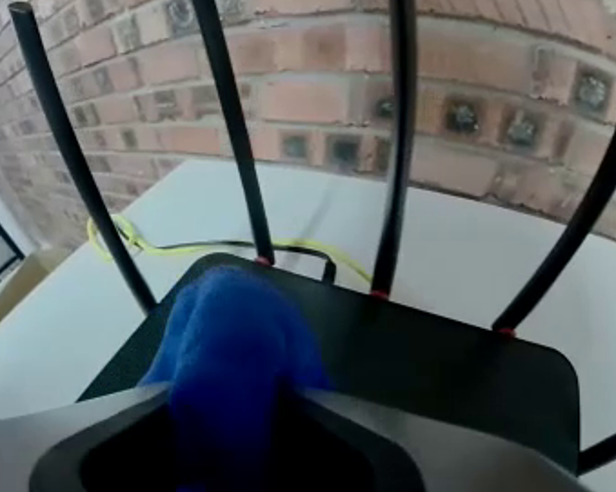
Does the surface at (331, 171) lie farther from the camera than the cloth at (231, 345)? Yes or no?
yes
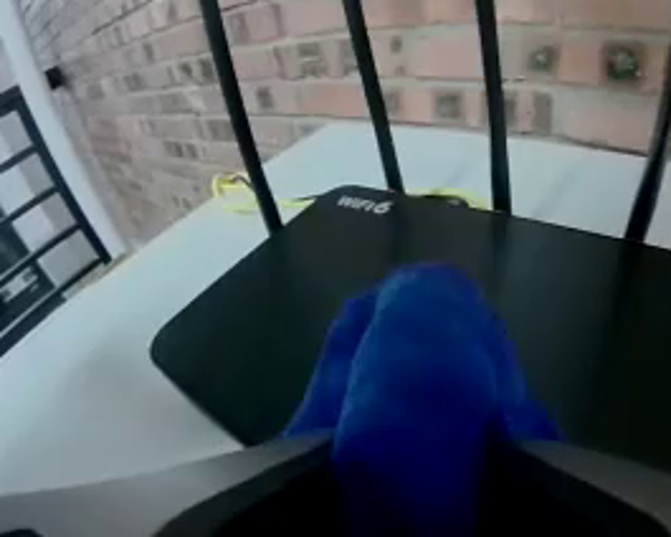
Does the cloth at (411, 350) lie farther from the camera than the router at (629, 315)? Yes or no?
no
